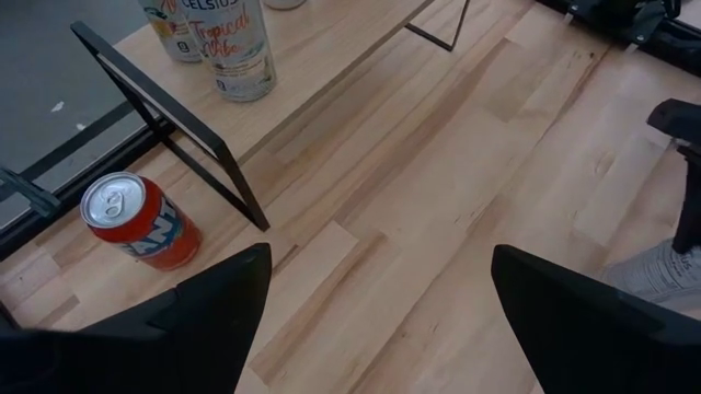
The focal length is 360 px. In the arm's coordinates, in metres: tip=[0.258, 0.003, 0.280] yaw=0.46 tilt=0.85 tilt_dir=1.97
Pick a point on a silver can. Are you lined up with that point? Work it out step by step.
Silver can: at (179, 34)
Going straight down, the gripper lands at: (346, 354)
Gap right in the image ≈ -0.156 m
Gap up in the image ≈ 0.240 m
Image right, in the arm's axes = (cos(yaw), sin(yaw)) = (cos(0.46), sin(0.46)) = (0.896, 0.444)
Image up, in the arm's axes = (-sin(yaw), cos(yaw)) = (-0.444, 0.896)
Move = gap right × image right + gap up × image up = -0.156 × (0.896, 0.444) + 0.240 × (-0.444, 0.896) = (-0.246, 0.146) m
Target = tip + move = (0.258, 0.003) + (-0.246, 0.146) = (0.012, 0.149) m
Length of the move = √((-0.246)² + 0.146²) = 0.286 m
Lined up (within 0.02 m)? 0.286 ≥ 0.02, so no
